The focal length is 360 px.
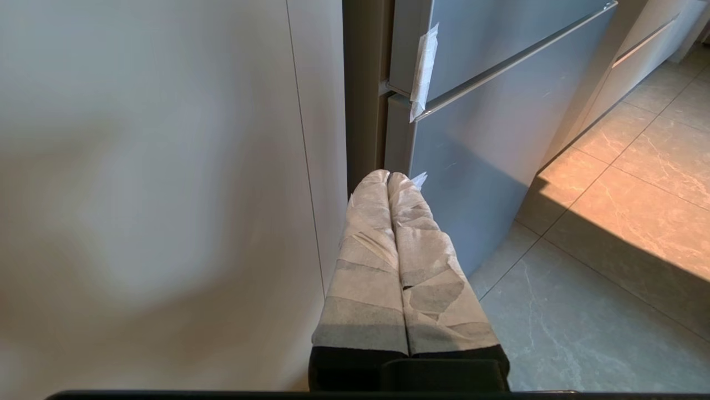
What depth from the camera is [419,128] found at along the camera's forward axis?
17.35 inches

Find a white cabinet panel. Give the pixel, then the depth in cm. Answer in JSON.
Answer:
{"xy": [166, 167], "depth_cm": 33.0}

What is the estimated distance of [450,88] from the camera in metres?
0.454

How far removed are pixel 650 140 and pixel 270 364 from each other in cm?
187.3

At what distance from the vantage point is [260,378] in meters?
0.712

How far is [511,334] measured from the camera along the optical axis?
1054 millimetres

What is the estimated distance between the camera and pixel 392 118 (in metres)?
0.462

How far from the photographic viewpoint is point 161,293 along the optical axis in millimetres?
409

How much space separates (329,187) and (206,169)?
200mm

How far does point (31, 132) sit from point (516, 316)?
1.170 meters

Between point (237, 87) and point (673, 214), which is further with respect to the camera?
point (673, 214)

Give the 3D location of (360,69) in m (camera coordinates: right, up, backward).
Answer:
(0.009, 0.162, -0.443)

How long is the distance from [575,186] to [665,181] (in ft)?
1.275

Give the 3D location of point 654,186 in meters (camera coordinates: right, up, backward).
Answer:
(1.218, 0.062, -1.457)

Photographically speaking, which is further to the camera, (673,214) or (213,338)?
(673,214)

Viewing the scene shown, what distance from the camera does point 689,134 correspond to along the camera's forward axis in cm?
167.3

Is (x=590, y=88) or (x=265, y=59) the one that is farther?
(x=590, y=88)

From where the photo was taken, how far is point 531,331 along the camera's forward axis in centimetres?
106.0
